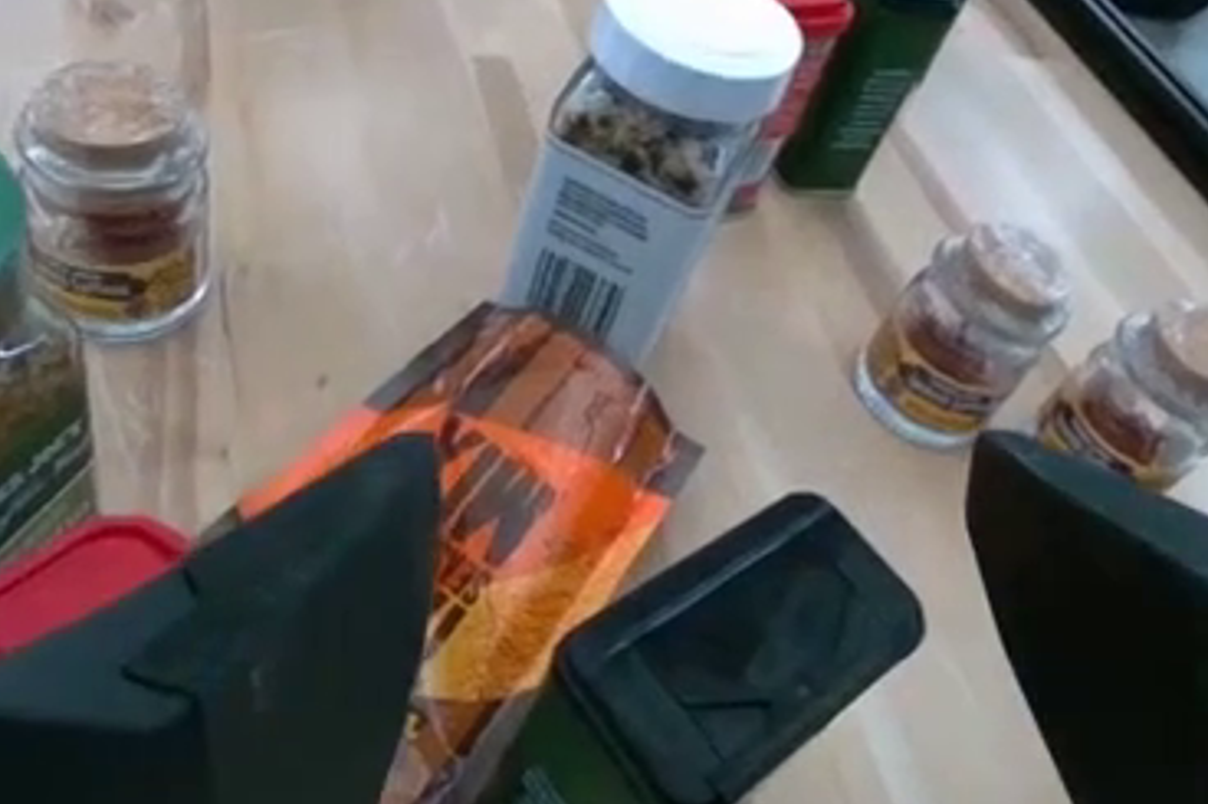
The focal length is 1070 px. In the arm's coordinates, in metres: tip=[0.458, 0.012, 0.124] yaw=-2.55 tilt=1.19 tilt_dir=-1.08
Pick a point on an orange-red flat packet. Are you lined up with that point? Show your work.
Orange-red flat packet: at (503, 503)
Going straight down, the gripper lands at: (582, 730)
Gap right in the picture ≈ -0.007 m
Gap up in the picture ≈ 0.072 m
Picture right, in the arm's axes = (cos(yaw), sin(yaw)) = (cos(-2.55), sin(-2.55)) = (-0.830, -0.558)
Picture up, in the arm's axes = (-sin(yaw), cos(yaw)) = (0.558, -0.830)
Move = gap right * picture right + gap up * picture up = -0.007 * (-0.830, -0.558) + 0.072 * (0.558, -0.830) = (0.046, -0.056) m
Goal = tip + move = (0.458, 0.012) + (0.046, -0.056) = (0.504, -0.044) m
Length of the move = sqrt(0.046^2 + (-0.056)^2) = 0.072 m
Lined up (within 0.02 m)? 0.072 >= 0.02, so no
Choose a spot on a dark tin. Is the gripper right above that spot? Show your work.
Dark tin: at (697, 680)
Going straight down, the gripper lands at: (582, 730)
Gap right in the picture ≈ 0.015 m
Gap up in the picture ≈ 0.007 m
Picture right, in the arm's axes = (cos(yaw), sin(yaw)) = (cos(-2.55), sin(-2.55)) = (-0.830, -0.558)
Picture up, in the arm's axes = (-sin(yaw), cos(yaw)) = (0.558, -0.830)
Move = gap right * picture right + gap up * picture up = 0.015 * (-0.830, -0.558) + 0.007 * (0.558, -0.830) = (-0.009, -0.014) m
Goal = tip + move = (0.458, 0.012) + (-0.009, -0.014) = (0.449, -0.002) m
Length of the move = sqrt((-0.009)^2 + (-0.014)^2) = 0.017 m
Lined up (within 0.02 m)? 0.017 < 0.02, so yes
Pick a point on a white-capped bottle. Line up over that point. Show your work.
White-capped bottle: at (645, 142)
Going straight down, the gripper lands at: (582, 730)
Gap right in the picture ≈ 0.008 m
Gap up in the picture ≈ 0.123 m
Picture right, in the arm's axes = (cos(yaw), sin(yaw)) = (cos(-2.55), sin(-2.55)) = (-0.830, -0.558)
Picture up, in the arm's axes = (-sin(yaw), cos(yaw)) = (0.558, -0.830)
Move = gap right * picture right + gap up * picture up = 0.008 * (-0.830, -0.558) + 0.123 * (0.558, -0.830) = (0.062, -0.107) m
Goal = tip + move = (0.458, 0.012) + (0.062, -0.107) = (0.520, -0.095) m
Length of the move = sqrt(0.062^2 + (-0.107)^2) = 0.124 m
Lined up to begin with (within 0.02 m)? 0.124 >= 0.02, so no
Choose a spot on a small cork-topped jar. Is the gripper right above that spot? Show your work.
Small cork-topped jar: at (113, 201)
Going straight down, the gripper lands at: (582, 730)
Gap right in the picture ≈ -0.102 m
Gap up in the picture ≈ 0.114 m
Picture right, in the arm's axes = (cos(yaw), sin(yaw)) = (cos(-2.55), sin(-2.55)) = (-0.830, -0.558)
Picture up, in the arm's axes = (-sin(yaw), cos(yaw)) = (0.558, -0.830)
Move = gap right * picture right + gap up * picture up = -0.102 * (-0.830, -0.558) + 0.114 * (0.558, -0.830) = (0.148, -0.038) m
Goal = tip + move = (0.458, 0.012) + (0.148, -0.038) = (0.606, -0.026) m
Length of the move = sqrt(0.148^2 + (-0.038)^2) = 0.153 m
Lined up (within 0.02 m)? 0.153 >= 0.02, so no
